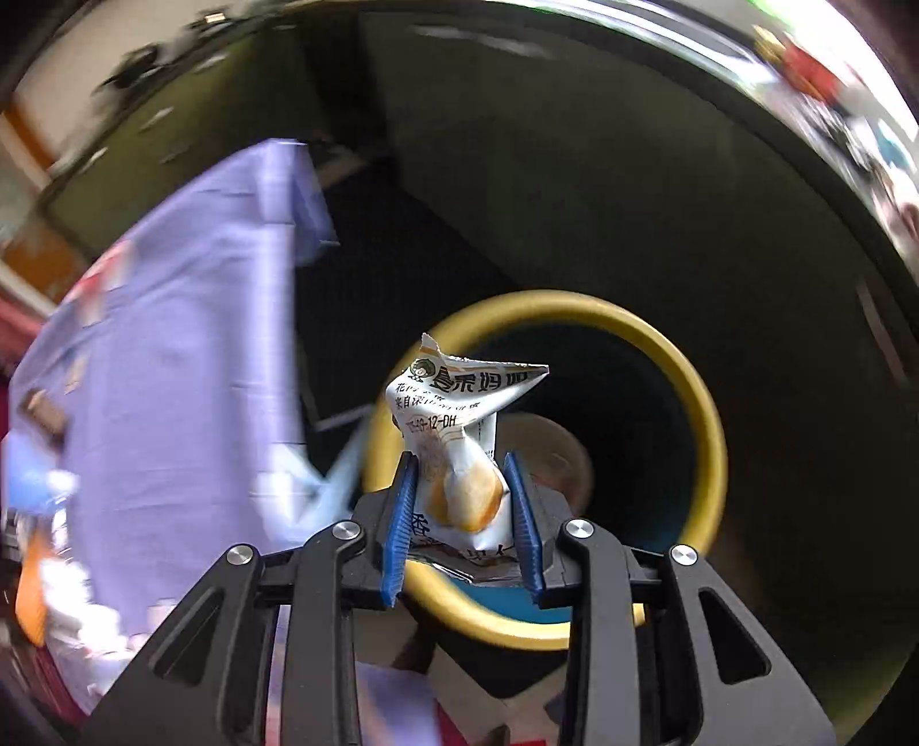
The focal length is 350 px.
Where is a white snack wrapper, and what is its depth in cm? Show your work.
Position in the image: (445, 402)
Endpoints: (433, 563), (471, 359)
Apparent size = √((471 - 433)² + (563 - 359)²) = 208 px
Actual size ≈ 6.6 cm
Depth = focal length × actual size / apparent size = 350 × 6.6 / 208 = 11.1 cm
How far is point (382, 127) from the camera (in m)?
0.852
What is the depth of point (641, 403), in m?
0.249
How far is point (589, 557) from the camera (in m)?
0.065
